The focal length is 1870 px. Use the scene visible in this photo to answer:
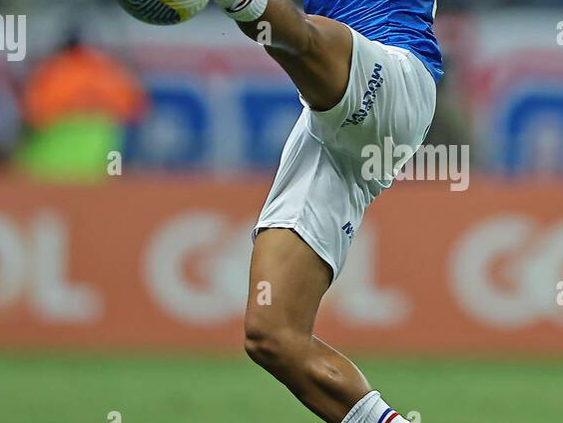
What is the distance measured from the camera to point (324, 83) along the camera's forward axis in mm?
7006

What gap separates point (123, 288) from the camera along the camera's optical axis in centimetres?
1613

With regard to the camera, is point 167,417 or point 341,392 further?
point 167,417

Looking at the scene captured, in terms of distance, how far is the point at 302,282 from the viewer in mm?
7376

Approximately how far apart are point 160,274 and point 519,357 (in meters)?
3.17

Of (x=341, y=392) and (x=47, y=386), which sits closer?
(x=341, y=392)

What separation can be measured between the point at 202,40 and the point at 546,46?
10.3ft

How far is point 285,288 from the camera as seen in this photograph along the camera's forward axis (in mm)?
7338

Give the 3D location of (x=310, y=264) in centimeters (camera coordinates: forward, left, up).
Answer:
(744, -12, -21)

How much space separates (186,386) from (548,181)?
3.73 m

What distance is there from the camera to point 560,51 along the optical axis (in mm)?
17048

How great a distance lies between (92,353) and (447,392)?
3538mm

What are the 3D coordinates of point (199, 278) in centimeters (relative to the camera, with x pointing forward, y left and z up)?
(1602, 70, -57)

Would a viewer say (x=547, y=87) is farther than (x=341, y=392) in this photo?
Yes

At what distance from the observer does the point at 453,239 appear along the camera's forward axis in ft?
52.4

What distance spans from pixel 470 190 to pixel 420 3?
836cm

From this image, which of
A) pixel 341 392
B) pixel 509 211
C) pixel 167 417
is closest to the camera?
pixel 341 392

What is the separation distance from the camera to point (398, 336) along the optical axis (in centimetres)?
1608

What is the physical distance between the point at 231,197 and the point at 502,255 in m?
2.37

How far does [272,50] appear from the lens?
6934mm

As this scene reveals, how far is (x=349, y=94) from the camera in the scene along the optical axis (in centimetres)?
712

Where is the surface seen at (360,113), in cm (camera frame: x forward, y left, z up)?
(724, -31, 38)

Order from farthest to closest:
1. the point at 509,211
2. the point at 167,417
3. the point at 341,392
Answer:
the point at 509,211, the point at 167,417, the point at 341,392
